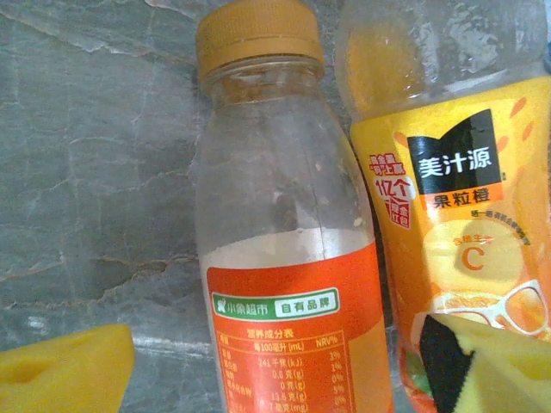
Q1. Is pixel (462,348) farther from the camera than pixel (288,89)? (Y/N)
A1. N

Q2. What's the depth of pixel (519,363) in this frame?
A2. 6.9 cm

Q3. Give me the range from the camera to pixel (372,377).
A3. 9.6 cm

Q4. How much greater is the camera distance to pixel (343,82) than to pixel (511,364)?
A4. 7.3 cm

Q5. How far back from the lens is pixel (177,288)?
A5. 13.7 cm

